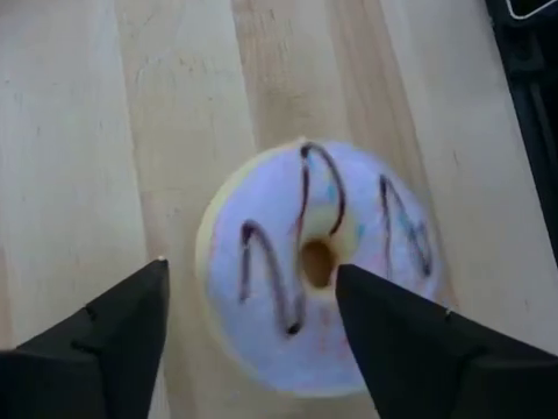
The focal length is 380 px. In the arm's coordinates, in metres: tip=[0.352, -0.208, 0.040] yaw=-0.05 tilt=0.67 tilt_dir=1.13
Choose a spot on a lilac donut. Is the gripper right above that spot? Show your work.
Lilac donut: at (320, 267)
Spot straight below the gripper: (259, 278)
Error right in the picture ≈ 0.022 m
Error up in the picture ≈ 0.004 m
Picture right, in the arm's axes = (cos(yaw), sin(yaw)) = (cos(-0.05), sin(-0.05)) = (0.999, -0.050)
Picture up, in the arm's axes = (-sin(yaw), cos(yaw)) = (0.050, 0.999)
Move = error right × picture right + error up × picture up = 0.022 × (0.999, -0.050) + 0.004 × (0.050, 0.999) = (0.022, 0.003) m
New position = tip + move = (0.352, -0.208) + (0.022, 0.003) = (0.374, -0.205) m
Distance to move = √(0.022² + 0.003²) = 0.022 m
Lined up (within 0.02 m)? 0.022 ≥ 0.02, so no
